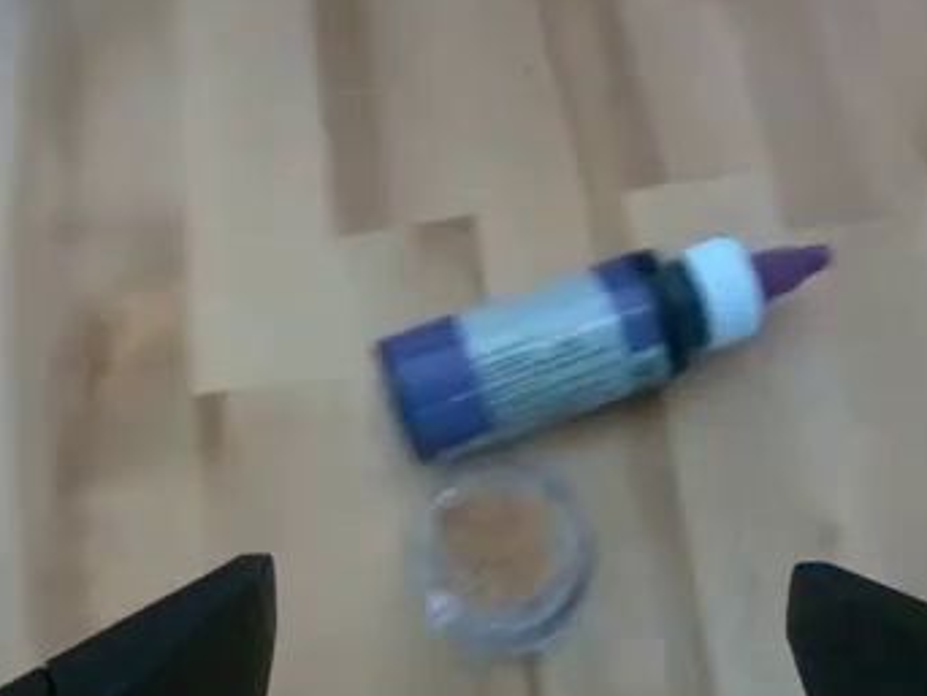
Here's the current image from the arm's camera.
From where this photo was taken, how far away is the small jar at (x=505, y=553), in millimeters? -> The depth is 176 mm.
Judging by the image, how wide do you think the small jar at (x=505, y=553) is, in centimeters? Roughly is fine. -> Somewhere near 4 cm.
